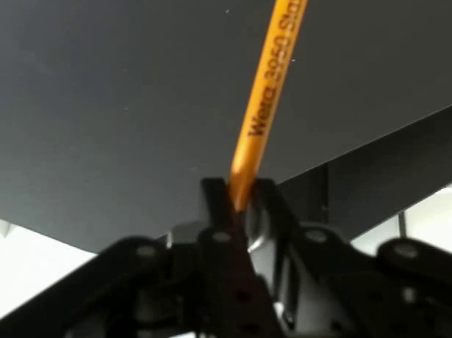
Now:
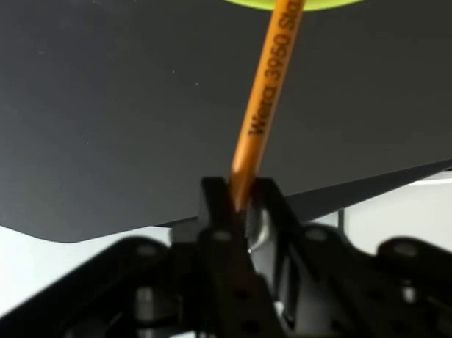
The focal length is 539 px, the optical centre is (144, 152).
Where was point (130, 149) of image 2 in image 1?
[167, 112]
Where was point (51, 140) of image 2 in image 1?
[89, 109]
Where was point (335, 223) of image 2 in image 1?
[396, 235]
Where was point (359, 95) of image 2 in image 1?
[394, 4]
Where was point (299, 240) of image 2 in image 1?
on the gripper
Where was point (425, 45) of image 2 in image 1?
out of view
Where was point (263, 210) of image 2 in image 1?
on the gripper
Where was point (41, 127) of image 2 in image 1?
[79, 93]
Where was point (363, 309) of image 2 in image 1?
on the gripper
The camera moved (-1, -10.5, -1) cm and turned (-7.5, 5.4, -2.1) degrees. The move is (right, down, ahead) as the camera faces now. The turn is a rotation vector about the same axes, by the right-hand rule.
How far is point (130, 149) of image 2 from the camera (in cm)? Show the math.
In image 1: (167, 112)
Lens distortion: small
With the camera's turn undone = (167, 112) rotated by (7.5, -5.4, 2.1) degrees = (119, 40)
Parallax in y = 40 - 149 = -109 px
Pixels from centre = 40 - 152 = -112 px
Depth = (focal length * move down - pixels from centre * move ahead) / parallax = (539 * (-10.5) - (-112) * (-1)) / (-109) = (-5659.5 - 112) / (-109) = -5771.5 / (-109) = 52.9 cm
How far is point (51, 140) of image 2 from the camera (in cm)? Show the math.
In image 1: (89, 109)
Lens distortion: small
With the camera's turn undone = (89, 109) rotated by (7.5, -5.4, 2.1) degrees = (38, 33)
Parallax in y = 33 - 140 = -107 px
Pixels from centre = 33 - 152 = -119 px
Depth = (focal length * move down - pixels from centre * move ahead) / parallax = (539 * (-10.5) - (-119) * (-1)) / (-107) = (-5659.5 - 119) / (-107) = -5778.5 / (-107) = 54.0 cm
